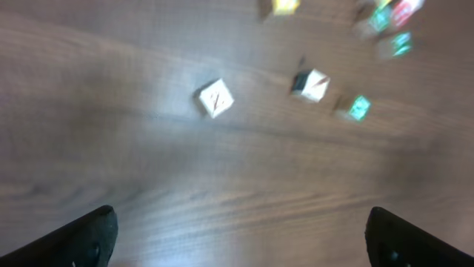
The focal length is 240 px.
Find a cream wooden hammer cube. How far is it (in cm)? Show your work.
Location: (216, 99)
Opposite edges: (208, 86), (224, 110)
Apparent size = √((224 - 208)² + (110 - 86)²) = 29 px
Real size ≈ 3.2 cm
Depth = focal length · real size / apparent size = 240 · 3.2 / 29 = 26.5 cm
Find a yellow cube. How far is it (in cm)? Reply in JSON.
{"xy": [282, 11], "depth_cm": 29.4}
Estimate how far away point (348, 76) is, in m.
0.372
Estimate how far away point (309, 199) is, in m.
0.373
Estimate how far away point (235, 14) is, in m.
0.300
